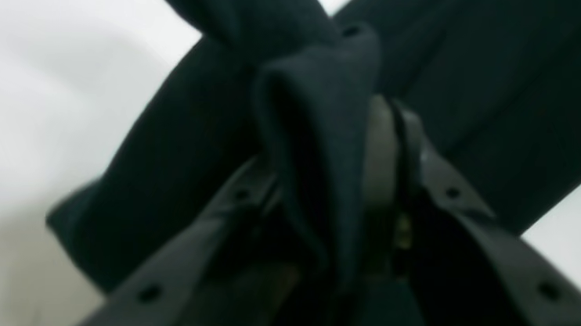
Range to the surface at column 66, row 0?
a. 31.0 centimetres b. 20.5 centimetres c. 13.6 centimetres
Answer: b.
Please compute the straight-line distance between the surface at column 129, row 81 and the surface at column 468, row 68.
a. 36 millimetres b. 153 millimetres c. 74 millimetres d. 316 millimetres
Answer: b.
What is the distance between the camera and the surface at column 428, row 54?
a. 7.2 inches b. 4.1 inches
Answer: a.
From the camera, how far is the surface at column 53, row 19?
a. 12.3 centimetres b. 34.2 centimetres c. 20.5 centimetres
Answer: c.
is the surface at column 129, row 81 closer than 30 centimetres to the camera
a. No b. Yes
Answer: b.
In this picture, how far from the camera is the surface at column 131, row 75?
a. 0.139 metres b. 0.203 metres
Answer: b.
